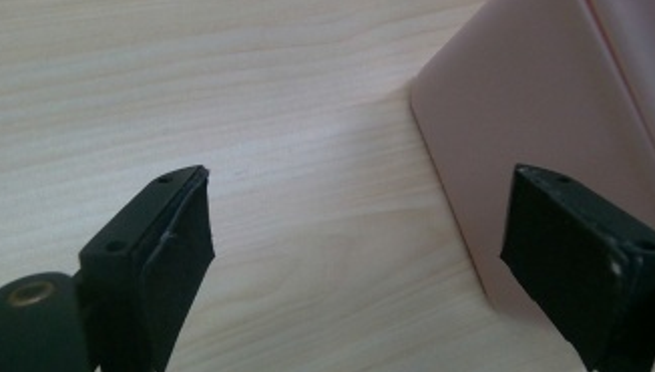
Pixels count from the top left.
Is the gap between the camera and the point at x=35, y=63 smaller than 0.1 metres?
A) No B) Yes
A)
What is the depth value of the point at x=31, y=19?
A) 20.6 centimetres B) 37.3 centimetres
A)
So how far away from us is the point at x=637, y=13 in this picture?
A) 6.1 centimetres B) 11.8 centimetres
B)
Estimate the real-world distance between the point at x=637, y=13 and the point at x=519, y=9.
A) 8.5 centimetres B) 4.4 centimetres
B)
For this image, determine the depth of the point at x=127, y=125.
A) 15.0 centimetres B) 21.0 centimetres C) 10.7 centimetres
B)
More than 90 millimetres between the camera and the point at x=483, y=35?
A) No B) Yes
B)
